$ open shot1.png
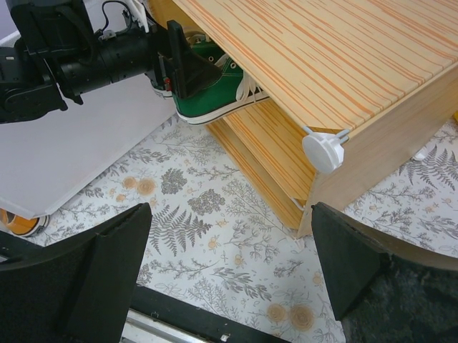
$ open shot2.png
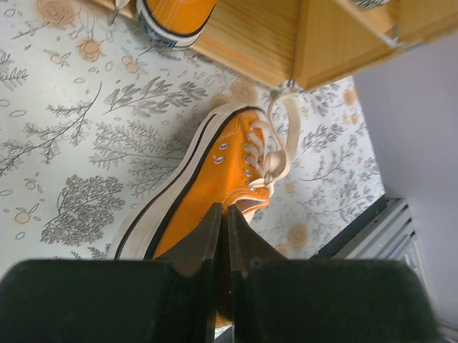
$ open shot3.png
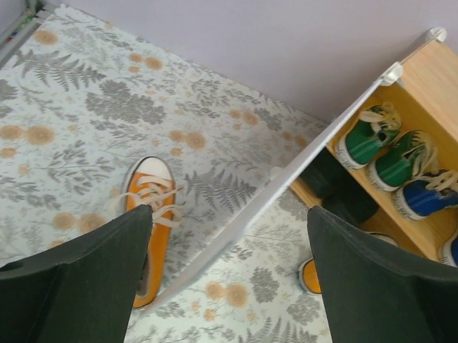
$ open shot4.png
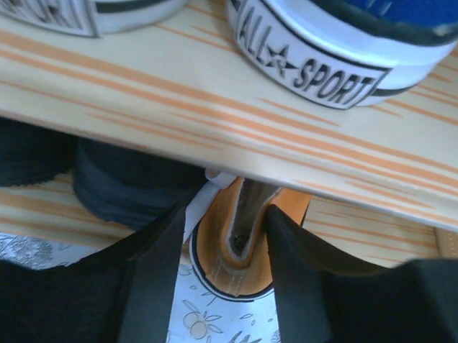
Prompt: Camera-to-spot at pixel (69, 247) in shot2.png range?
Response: 23.2 centimeters

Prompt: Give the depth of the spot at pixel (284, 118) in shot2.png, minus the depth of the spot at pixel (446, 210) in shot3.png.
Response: -20.0 centimeters

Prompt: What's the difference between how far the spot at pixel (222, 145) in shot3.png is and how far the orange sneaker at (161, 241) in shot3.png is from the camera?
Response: 20.0 centimeters

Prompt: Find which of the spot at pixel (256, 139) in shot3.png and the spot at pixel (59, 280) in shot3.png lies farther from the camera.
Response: the spot at pixel (256, 139) in shot3.png

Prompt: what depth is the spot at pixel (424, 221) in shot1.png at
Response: 49.7 centimeters

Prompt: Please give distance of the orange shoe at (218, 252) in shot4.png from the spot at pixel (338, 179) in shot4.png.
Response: 8.7 centimeters

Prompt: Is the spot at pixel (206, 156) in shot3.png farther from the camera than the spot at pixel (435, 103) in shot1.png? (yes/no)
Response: yes

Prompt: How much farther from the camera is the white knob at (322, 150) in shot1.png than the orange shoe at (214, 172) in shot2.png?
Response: 3.1 centimeters

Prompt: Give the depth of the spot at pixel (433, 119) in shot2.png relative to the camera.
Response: 45.7 centimeters

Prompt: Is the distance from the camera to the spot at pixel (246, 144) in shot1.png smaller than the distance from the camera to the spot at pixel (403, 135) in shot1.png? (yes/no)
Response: no

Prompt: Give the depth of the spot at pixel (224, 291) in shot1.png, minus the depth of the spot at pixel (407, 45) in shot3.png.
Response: -14.8 centimeters

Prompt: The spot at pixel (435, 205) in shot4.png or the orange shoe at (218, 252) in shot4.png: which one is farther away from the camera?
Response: the orange shoe at (218, 252) in shot4.png

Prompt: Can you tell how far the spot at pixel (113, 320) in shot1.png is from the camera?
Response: 10.3 centimeters

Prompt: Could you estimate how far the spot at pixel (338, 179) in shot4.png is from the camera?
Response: 6.6 centimeters

